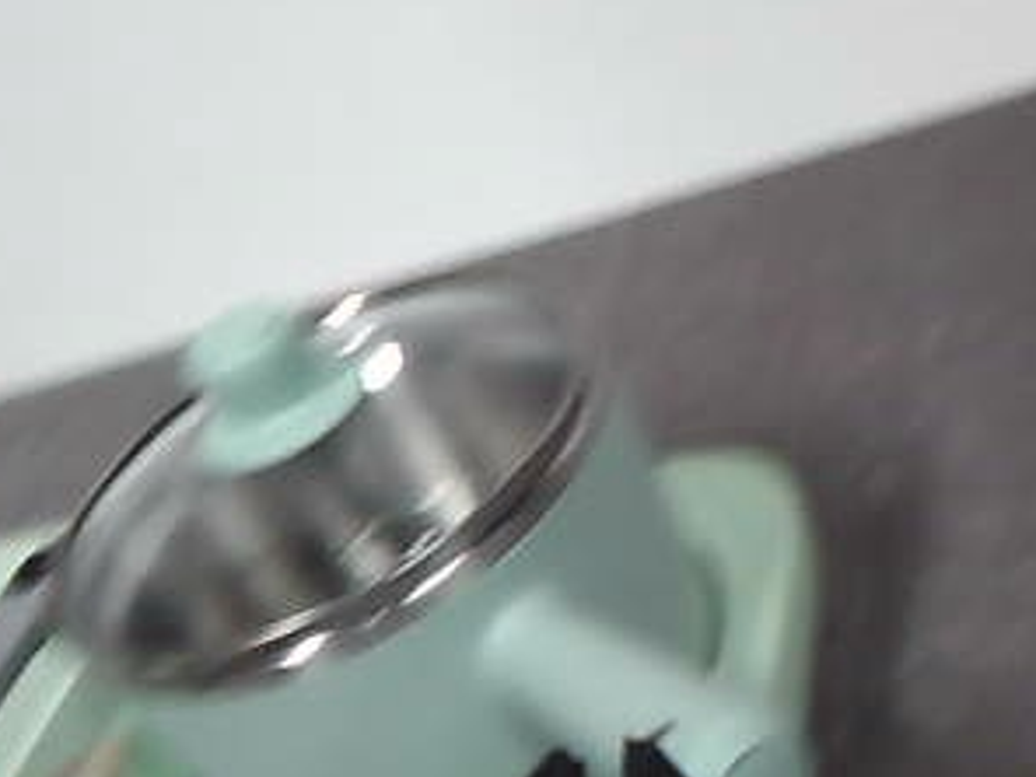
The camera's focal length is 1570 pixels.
[INFO] the lid at 362,446 longest visible dimension: 144 millimeters
[INFO] the lid at 362,446 camera range: 408 millimeters
